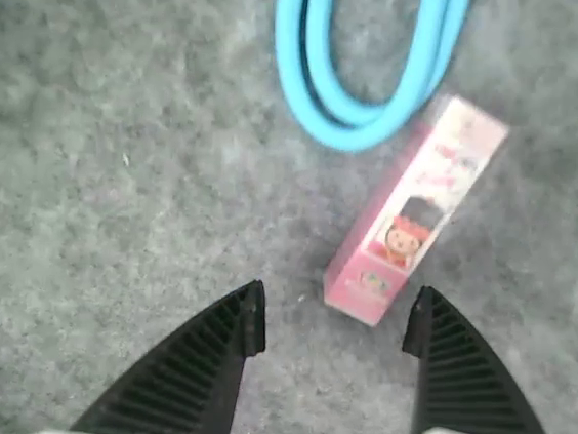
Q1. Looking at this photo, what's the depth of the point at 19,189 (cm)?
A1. About 12.8 centimetres.

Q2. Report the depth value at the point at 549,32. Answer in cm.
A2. I'd say 11.1 centimetres.

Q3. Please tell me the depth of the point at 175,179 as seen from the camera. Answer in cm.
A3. It's roughly 12.6 centimetres from the lens.

